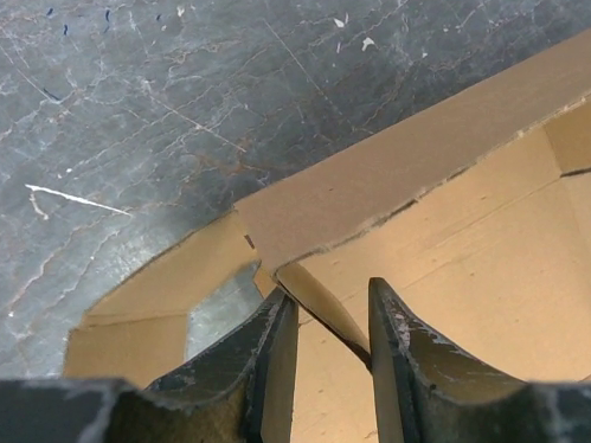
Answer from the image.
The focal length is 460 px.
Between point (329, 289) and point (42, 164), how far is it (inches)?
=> 8.4
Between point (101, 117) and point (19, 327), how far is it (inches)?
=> 5.9
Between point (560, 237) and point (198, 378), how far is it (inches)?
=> 15.3
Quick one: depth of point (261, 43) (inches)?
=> 13.0
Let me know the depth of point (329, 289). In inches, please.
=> 13.8
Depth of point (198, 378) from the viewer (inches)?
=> 3.0
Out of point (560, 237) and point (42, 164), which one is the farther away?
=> point (560, 237)
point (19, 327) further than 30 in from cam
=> Nope
